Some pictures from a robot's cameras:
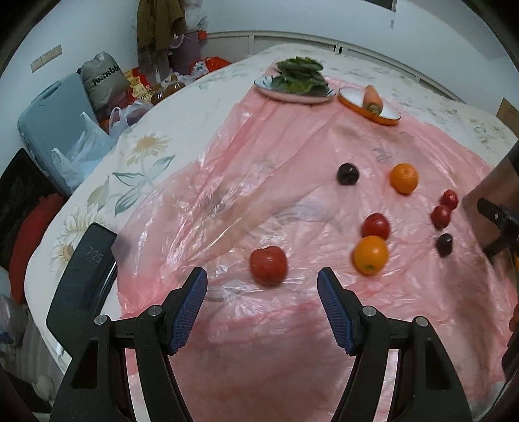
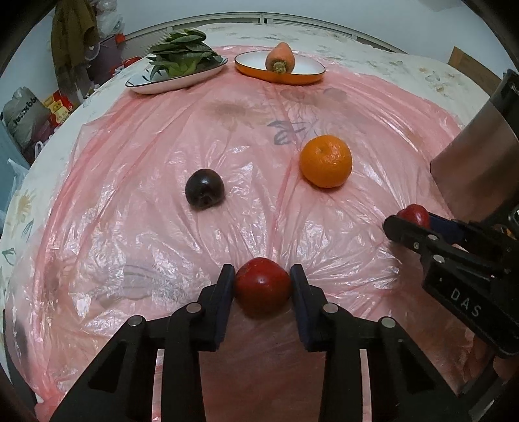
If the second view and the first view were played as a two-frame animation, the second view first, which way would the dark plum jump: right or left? right
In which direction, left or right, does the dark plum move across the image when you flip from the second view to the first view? right
